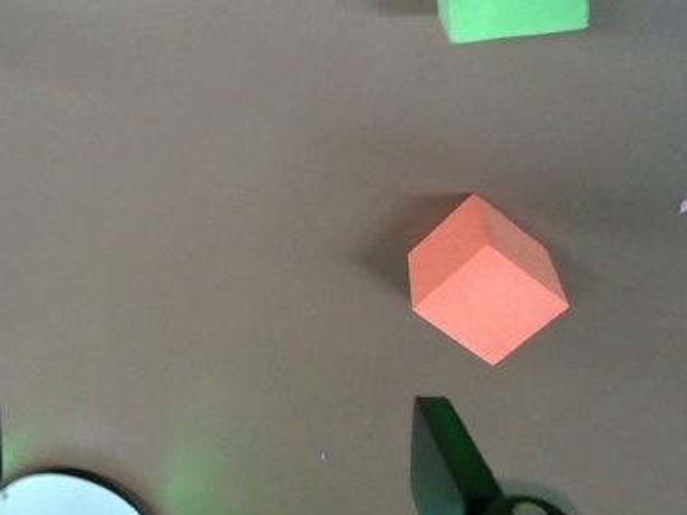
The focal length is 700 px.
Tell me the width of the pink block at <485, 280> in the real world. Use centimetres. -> Best guess: 8.1 cm.
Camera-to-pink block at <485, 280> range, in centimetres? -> Looks like 38.4 cm.
